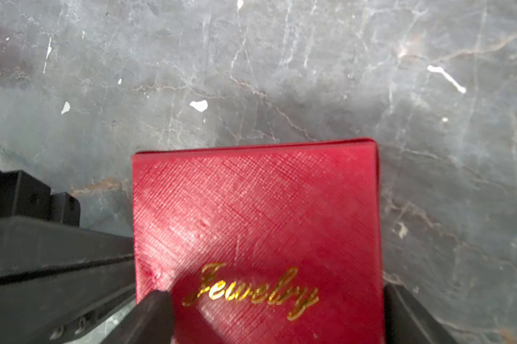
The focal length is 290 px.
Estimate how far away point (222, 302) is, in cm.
9.2
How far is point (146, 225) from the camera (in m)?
0.100
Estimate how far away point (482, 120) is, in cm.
10.5
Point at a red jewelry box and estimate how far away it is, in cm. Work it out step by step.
Position in the image: (256, 225)
Edges: (136, 279), (381, 266)
Apparent size = √((381 − 136)² + (279 − 266)²) = 245 px
True size ≈ 8.1 cm
Depth = focal length × true size ÷ apparent size = 290 × 8.1 ÷ 245 = 9.6 cm
